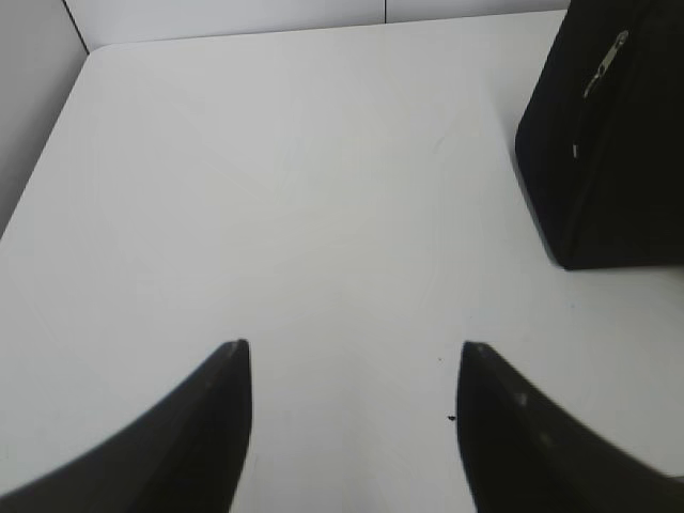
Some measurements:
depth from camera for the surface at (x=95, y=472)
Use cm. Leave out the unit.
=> 6.9
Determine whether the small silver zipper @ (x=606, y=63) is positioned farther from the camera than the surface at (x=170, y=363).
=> no
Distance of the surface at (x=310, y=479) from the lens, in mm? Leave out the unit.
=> 316
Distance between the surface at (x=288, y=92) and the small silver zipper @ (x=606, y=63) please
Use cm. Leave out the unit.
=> 35.1
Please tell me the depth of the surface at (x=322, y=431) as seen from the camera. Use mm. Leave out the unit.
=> 335
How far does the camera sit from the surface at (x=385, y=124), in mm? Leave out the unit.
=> 533
